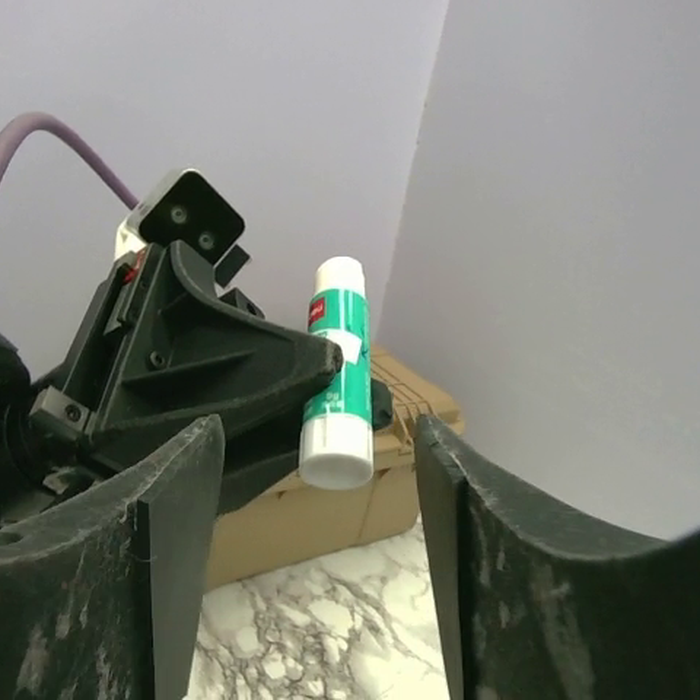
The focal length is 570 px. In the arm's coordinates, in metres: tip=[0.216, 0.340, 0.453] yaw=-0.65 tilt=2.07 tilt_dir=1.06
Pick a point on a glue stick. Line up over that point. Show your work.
Glue stick: at (337, 441)
Where the gripper would land: (317, 429)
Offset right in the image ≈ 0.005 m
Offset up in the image ≈ -0.004 m
Image right, in the arm's axes = (cos(yaw), sin(yaw)) = (cos(-0.65), sin(-0.65)) = (0.796, -0.605)
Image up, in the arm's axes = (-sin(yaw), cos(yaw)) = (0.605, 0.796)
Move = offset right × image right + offset up × image up = 0.005 × (0.796, -0.605) + (-0.004) × (0.605, 0.796) = (0.002, -0.006) m
Goal = tip + move = (0.216, 0.340) + (0.002, -0.006) = (0.218, 0.334) m
Distance to move = √(0.002² + (-0.006)²) = 0.006 m
Already lined up (within 0.02 m)? 0.006 < 0.02, so yes
